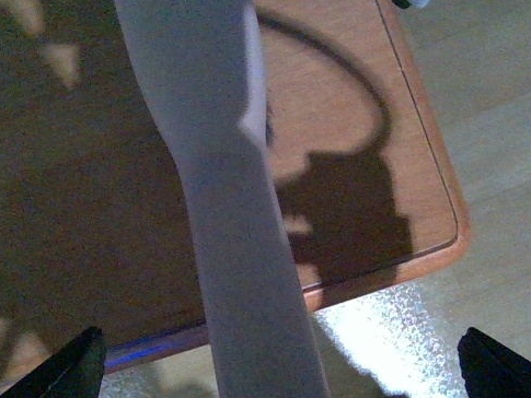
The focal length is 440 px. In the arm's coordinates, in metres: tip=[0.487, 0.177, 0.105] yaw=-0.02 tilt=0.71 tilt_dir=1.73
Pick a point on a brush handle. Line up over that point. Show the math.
Brush handle: pixel (244, 285)
Going straight down, the gripper lands at: (277, 344)
Offset right in the image ≈ -0.007 m
Offset up in the image ≈ 0.013 m
Image right, in the arm's axes = (cos(yaw), sin(yaw)) = (cos(-0.02), sin(-0.02)) = (1.000, -0.020)
Image up, in the arm's axes = (-sin(yaw), cos(yaw)) = (0.020, 1.000)
Move = offset right × image right + offset up × image up = -0.007 × (1.000, -0.020) + 0.013 × (0.020, 1.000) = (-0.007, 0.013) m
Target = tip + move = (0.487, 0.177) + (-0.007, 0.013) = (0.480, 0.190) m
Distance to move = √((-0.007)² + 0.013²) = 0.015 m
Lined up before moving (within 0.02 m)? 0.015 < 0.02, so yes
